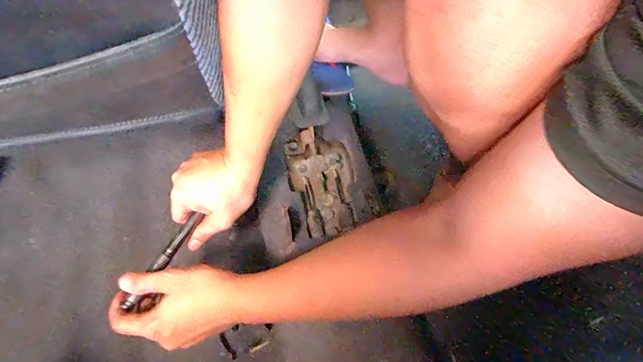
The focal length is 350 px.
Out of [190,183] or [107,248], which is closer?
[190,183]

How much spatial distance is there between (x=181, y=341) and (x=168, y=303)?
4.6 cm

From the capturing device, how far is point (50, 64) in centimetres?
24.2

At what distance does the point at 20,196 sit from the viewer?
57.2 centimetres

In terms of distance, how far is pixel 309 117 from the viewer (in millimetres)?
487

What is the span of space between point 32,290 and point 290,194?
42.5 cm

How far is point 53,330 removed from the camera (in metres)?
0.512

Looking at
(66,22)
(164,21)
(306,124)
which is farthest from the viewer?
(306,124)

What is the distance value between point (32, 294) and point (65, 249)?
74 mm

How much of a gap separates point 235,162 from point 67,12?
21.3cm

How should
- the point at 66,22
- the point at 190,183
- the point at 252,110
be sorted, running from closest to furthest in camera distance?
the point at 66,22, the point at 252,110, the point at 190,183

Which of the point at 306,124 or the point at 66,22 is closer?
the point at 66,22

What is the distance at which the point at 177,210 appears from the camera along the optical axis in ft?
1.369

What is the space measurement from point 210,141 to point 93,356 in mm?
367

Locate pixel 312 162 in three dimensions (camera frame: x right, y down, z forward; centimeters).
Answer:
(-1.4, -2.7, 51.3)

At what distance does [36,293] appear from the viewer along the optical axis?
0.532 metres

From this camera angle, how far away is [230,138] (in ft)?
1.264

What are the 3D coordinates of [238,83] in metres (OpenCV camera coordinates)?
(-0.078, -0.091, 0.328)

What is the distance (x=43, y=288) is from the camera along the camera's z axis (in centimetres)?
53.6

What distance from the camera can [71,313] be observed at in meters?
0.524

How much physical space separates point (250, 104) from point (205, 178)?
11.3cm

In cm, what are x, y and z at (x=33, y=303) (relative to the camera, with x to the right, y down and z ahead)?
(-43.4, 18.5, 52.5)

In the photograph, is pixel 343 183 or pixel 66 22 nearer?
pixel 66 22
